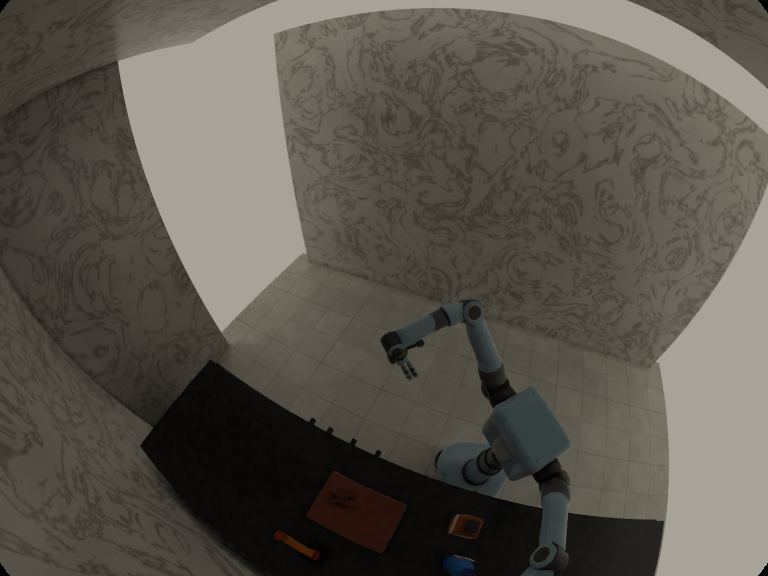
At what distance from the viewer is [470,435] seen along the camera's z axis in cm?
193.2

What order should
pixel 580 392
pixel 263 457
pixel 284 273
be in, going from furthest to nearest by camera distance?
pixel 284 273 > pixel 580 392 > pixel 263 457

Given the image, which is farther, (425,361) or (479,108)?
(425,361)

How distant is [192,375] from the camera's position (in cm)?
216.8

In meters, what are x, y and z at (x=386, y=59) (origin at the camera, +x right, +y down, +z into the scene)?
(0.019, -1.691, 1.634)

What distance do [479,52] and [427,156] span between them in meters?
0.920

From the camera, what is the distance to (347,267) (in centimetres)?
328.9

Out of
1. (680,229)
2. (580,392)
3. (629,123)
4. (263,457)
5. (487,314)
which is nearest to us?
(263,457)

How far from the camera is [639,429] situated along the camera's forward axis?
5.511 feet

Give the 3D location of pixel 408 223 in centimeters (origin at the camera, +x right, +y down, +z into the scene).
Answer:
(22.3, -58.7, 254.0)

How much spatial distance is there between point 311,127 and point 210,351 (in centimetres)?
231.9

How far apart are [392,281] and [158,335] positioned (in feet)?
7.789

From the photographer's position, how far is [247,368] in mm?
2387

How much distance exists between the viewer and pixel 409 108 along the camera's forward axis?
1.843 m

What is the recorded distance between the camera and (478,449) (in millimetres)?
1619

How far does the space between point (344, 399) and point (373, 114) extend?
2323 mm

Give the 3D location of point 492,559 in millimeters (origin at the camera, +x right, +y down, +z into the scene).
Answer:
(426, 1066, 695)

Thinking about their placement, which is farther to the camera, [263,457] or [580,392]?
[580,392]

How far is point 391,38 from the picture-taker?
150.4 cm

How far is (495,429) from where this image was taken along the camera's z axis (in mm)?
1014

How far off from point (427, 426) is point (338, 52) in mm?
3048

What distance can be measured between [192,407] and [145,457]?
508mm
